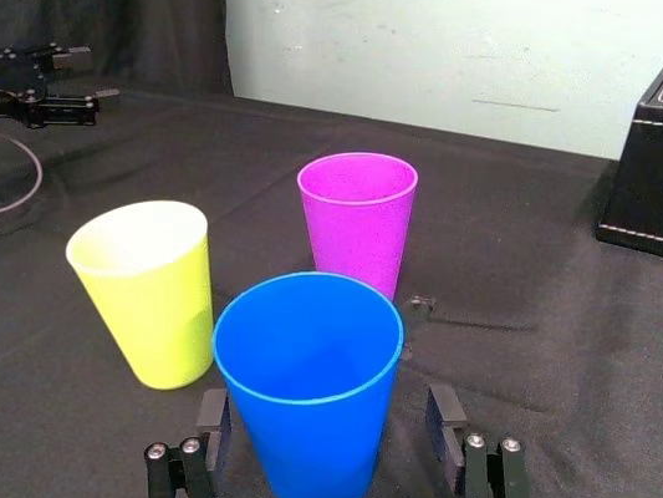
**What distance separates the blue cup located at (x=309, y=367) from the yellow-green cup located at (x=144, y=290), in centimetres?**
7.8cm

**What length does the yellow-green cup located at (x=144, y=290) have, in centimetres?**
9.4cm

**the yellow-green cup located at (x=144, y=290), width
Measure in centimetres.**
5.4cm

